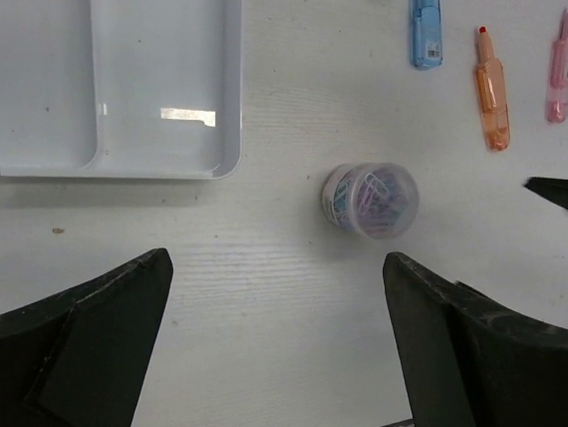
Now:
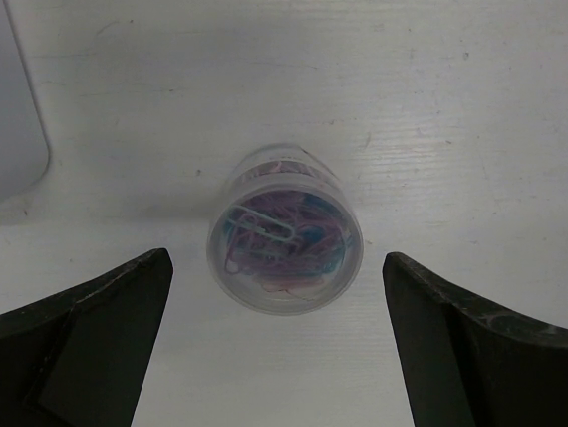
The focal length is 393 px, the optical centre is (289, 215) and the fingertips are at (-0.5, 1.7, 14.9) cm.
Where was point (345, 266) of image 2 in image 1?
[407, 216]
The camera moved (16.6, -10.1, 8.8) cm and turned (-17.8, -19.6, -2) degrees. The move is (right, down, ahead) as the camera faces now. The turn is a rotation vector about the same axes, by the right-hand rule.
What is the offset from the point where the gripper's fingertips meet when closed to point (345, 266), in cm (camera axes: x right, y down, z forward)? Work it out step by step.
Same point in image 1: (407, 216)
Lens distortion: small
With the camera's turn undone = (407, 216) rotated by (17.8, 19.6, 2) degrees = (593, 84)
Shift in x = 593 − 345 = 248 px
Pixels from centre = 593 − 289 = 304 px
Depth = (focal length × move right − pixels from centre × move ahead) ÷ shift = (393 × 16.6 − 304 × 8.8) ÷ 248 = (6523.8 − 2675.2) ÷ 248 = 3848.6 ÷ 248 = 15.5 cm
Right of the camera = (x − centre x) × depth ÷ focal length = (345 − 289) × 15.5 ÷ 393 = 2.2 cm
Down from the camera = (y − centre y) × depth ÷ focal length = (266 − 215) × 15.5 ÷ 393 = 2.0 cm
From the fingertips = (right, down, depth) − fingertips = (2.2, 2.0, 15.5) − (-0.5, 1.7, 14.9) = (2.7, 0.3, 0.6) cm
Between the fingers? maybe
